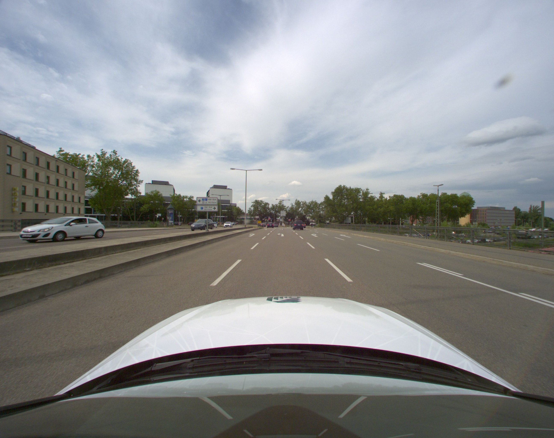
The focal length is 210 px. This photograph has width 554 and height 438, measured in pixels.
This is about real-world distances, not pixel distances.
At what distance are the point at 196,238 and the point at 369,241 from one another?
12.4 m

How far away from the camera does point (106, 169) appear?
189 ft

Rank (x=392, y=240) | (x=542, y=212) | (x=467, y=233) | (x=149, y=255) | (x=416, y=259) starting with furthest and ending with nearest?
(x=542, y=212) → (x=392, y=240) → (x=467, y=233) → (x=416, y=259) → (x=149, y=255)

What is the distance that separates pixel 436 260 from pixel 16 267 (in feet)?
42.5

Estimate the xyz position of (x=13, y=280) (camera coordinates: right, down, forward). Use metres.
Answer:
(-5.61, 1.29, 4.34)

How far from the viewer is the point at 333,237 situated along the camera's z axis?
1898cm

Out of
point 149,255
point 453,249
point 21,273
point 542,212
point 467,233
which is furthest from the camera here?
point 542,212

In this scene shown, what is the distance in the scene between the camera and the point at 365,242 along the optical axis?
14.7m

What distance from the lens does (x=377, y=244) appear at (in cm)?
1376

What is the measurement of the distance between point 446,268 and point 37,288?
35.5ft

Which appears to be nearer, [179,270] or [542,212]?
[179,270]

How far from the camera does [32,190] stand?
119 ft

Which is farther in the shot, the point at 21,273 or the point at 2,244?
the point at 2,244

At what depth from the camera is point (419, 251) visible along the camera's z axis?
35.6 ft

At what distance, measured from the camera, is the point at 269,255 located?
911 cm

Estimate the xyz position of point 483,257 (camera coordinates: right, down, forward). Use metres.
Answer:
(8.34, 1.60, 8.55)

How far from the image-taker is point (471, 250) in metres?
10.4

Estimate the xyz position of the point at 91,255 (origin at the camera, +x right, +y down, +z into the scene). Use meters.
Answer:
(-6.18, 1.22, 6.77)

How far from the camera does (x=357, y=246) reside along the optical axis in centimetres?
1220

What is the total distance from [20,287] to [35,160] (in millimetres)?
51695

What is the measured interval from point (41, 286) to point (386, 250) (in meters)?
12.5

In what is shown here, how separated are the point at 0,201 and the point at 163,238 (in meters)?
40.0

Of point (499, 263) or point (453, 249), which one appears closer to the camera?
point (499, 263)
